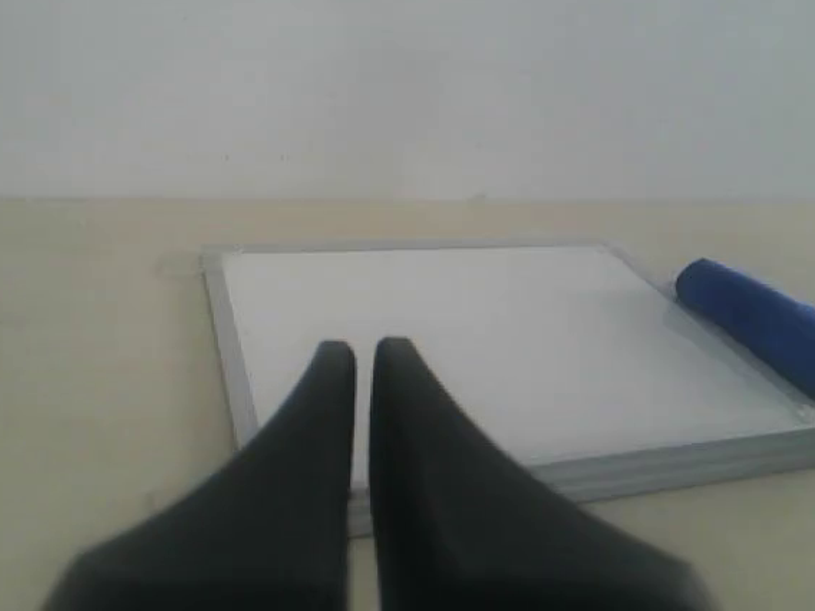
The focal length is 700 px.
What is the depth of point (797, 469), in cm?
44.6
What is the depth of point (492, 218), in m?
0.742
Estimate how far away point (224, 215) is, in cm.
66.8
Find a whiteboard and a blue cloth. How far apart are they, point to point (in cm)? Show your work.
Whiteboard: pixel (485, 339), depth ≈ 53.1 cm
Blue cloth: pixel (758, 317), depth ≈ 55.4 cm
Offset across the image ≈ 21.5 cm
Depth offset = 55.4 − 53.1 = 2.3 cm
Distance = √(offset across the image² + depth offset²) = √(21.5² + 2.3²) = 21.6 cm
